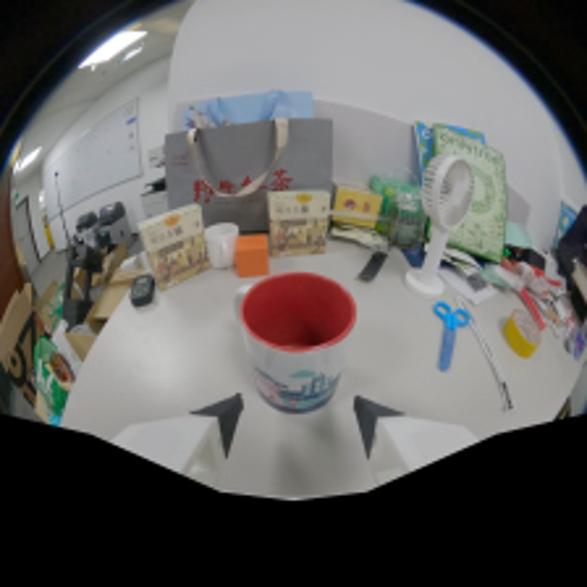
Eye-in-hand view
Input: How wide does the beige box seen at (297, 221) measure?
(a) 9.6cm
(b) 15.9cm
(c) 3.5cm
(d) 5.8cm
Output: (a) 9.6cm
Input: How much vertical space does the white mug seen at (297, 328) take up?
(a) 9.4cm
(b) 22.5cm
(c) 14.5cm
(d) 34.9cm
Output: (a) 9.4cm
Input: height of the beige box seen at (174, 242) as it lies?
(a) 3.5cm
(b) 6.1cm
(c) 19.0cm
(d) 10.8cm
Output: (d) 10.8cm
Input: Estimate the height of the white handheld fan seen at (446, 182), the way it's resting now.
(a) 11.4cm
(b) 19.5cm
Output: (b) 19.5cm
